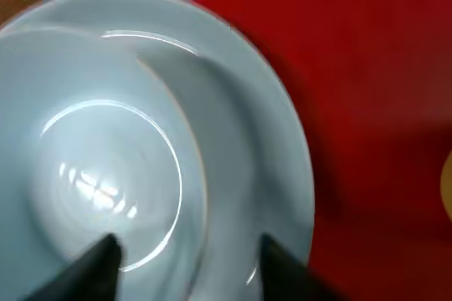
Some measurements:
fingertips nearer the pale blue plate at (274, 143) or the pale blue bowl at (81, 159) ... the pale blue plate
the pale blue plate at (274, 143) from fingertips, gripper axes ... right by 3.7 cm, then up by 2.4 cm, then forward by 3.6 cm
